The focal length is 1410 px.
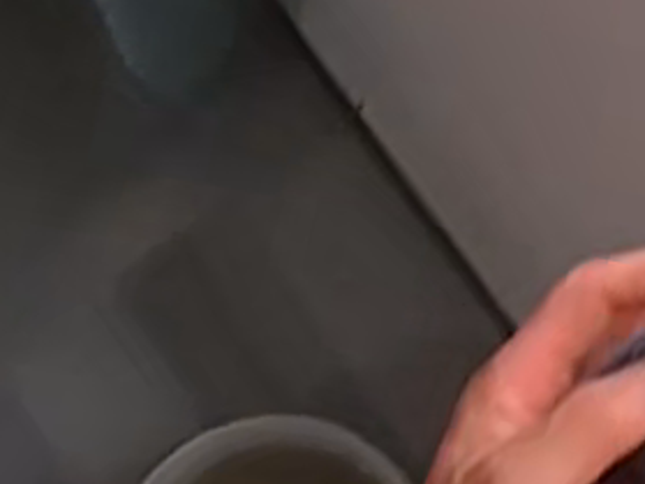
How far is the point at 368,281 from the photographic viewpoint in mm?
1663

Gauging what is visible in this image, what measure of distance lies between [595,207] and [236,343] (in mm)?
451

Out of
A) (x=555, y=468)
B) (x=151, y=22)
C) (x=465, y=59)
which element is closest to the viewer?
(x=555, y=468)

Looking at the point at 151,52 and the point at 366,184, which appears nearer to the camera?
the point at 151,52

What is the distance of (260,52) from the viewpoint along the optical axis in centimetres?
152.6

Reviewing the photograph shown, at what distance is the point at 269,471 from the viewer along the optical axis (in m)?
1.300

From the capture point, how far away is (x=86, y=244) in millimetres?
1589

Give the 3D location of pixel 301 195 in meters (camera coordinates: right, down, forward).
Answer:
(-0.023, -0.053, 1.614)

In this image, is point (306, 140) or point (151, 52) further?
point (306, 140)

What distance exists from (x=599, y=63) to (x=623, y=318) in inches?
47.55

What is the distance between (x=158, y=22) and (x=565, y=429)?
1.080 metres

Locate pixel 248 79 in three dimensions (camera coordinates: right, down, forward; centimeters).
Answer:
(-7.9, -17.6, 154.1)

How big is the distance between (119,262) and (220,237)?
115mm

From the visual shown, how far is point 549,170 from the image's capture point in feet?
5.348

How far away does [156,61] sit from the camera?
1423mm

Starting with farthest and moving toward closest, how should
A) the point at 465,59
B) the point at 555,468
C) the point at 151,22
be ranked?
the point at 465,59, the point at 151,22, the point at 555,468

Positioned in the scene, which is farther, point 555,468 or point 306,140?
point 306,140

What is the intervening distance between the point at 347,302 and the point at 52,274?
1.105 ft

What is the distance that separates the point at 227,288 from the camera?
1.646 m

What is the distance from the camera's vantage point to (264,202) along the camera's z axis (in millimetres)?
1611

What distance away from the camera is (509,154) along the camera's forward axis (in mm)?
1614

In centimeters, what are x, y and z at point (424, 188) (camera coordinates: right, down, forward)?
(11.7, -6.1, 161.7)

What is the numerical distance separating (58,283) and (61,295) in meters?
0.015
